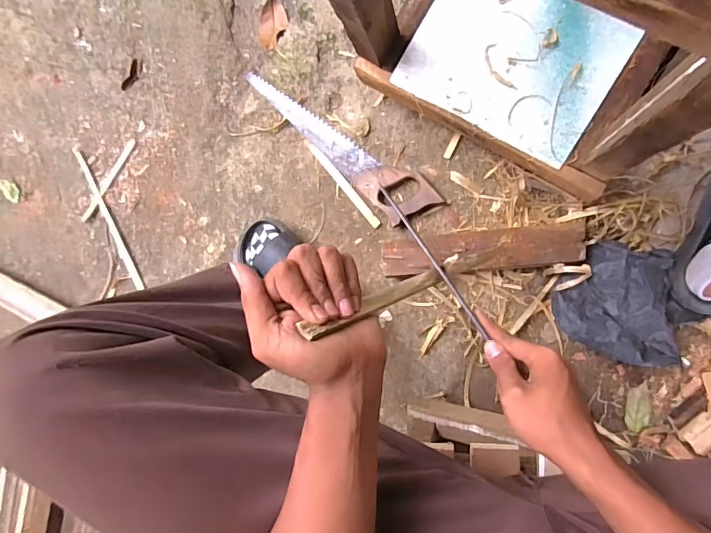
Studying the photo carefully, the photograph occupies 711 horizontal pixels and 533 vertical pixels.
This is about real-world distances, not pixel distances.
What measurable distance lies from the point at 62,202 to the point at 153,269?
0.263m

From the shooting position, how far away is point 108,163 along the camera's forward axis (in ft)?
3.167

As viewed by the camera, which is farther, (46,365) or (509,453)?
(509,453)

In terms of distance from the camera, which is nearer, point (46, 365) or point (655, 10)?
point (655, 10)

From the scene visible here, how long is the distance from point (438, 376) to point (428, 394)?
37mm

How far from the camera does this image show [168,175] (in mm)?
930

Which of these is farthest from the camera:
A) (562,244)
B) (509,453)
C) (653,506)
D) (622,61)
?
(562,244)

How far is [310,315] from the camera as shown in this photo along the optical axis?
30.2cm

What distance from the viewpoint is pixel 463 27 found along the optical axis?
63.7 centimetres

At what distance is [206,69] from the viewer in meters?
0.905

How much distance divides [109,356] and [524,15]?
2.129 feet

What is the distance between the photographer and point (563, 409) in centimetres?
35.9

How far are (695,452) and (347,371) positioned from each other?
2.287 feet

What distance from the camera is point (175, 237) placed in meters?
0.922

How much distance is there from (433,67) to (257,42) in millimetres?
409

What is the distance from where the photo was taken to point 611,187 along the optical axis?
67.4 cm

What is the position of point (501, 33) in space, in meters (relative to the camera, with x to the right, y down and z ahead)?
(0.209, -0.332, 0.623)

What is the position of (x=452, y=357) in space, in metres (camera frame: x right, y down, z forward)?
(0.172, 0.159, 0.770)

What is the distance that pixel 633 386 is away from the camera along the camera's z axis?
27.58 inches

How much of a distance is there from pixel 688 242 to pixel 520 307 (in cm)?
27.1

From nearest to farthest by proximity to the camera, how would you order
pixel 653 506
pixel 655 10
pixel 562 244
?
pixel 655 10 → pixel 653 506 → pixel 562 244

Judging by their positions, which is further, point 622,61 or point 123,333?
point 622,61

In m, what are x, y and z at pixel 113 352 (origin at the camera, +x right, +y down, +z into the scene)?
(-0.185, 0.067, 0.366)
